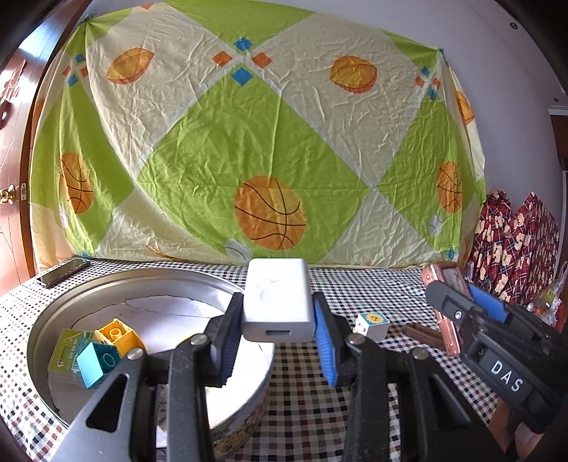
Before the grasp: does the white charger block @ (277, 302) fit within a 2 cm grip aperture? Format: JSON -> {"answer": false}
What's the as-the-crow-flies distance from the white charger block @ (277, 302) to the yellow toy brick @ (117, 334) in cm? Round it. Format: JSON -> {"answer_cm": 19}
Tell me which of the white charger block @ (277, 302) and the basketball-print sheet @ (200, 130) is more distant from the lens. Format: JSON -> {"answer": "basketball-print sheet"}
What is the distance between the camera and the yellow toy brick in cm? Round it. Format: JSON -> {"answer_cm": 17}
